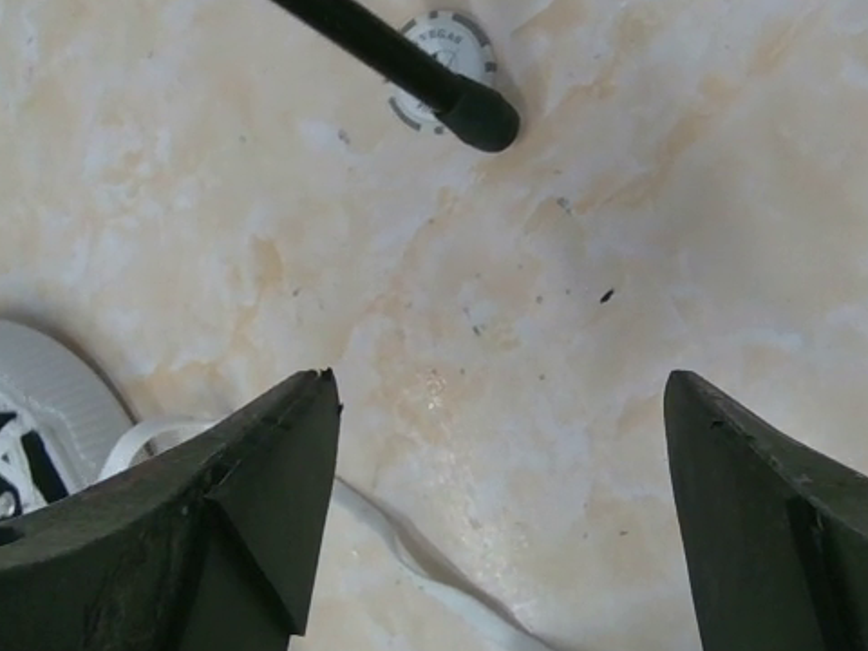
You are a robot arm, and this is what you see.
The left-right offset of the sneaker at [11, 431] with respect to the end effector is 7.4 inches to the left.
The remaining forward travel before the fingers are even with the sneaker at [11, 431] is 2.6 inches.
